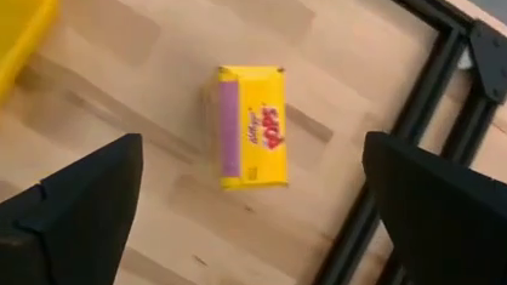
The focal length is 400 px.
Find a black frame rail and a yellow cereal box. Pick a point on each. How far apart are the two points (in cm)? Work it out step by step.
Black frame rail: pixel (466, 34), depth ≈ 36.6 cm
Yellow cereal box: pixel (248, 93), depth ≈ 22.6 cm
Offset in the image plane ≈ 21.9 cm
Depth offset = 36.6 - 22.6 = 14.0 cm
Distance = √(offset in the image plane² + depth offset²) = √(21.9² + 14.0²) = 26.0 cm
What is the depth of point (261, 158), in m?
0.224
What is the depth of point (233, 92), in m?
0.225
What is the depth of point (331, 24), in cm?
37.0
